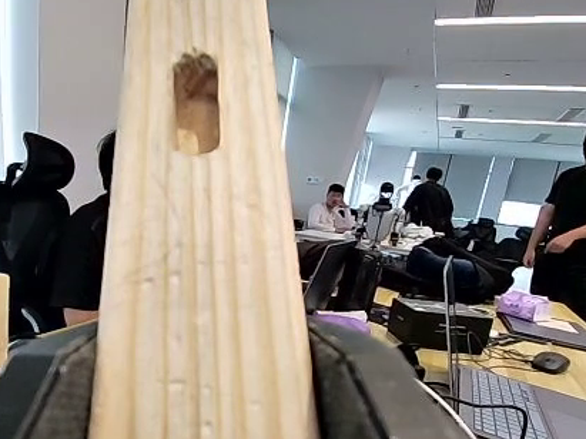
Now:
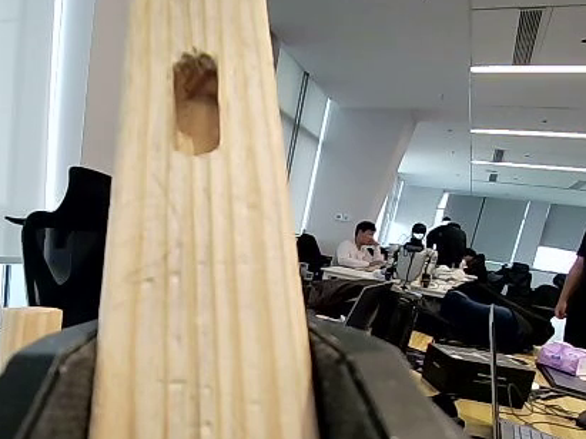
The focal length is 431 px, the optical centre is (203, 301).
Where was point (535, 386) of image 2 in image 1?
[494, 333]
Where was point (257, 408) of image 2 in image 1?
moved
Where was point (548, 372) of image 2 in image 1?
[507, 320]
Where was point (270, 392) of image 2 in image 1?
moved
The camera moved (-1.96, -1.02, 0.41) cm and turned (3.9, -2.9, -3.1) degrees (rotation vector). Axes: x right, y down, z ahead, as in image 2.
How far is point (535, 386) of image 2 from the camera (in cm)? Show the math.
Match in image 1: (494, 333)
Lens distortion: small
Without the rotation = (494, 333) rotated by (-3.9, 2.9, 3.1) degrees = (527, 382)
Parallax in x = 527 − 535 = -8 px, too small to triangulate
Depth by eye ≈ 118.0 cm
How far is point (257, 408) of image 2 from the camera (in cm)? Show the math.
Match in image 1: it moved, so can't triangulate
Depth by eye ≈ 7.2 cm
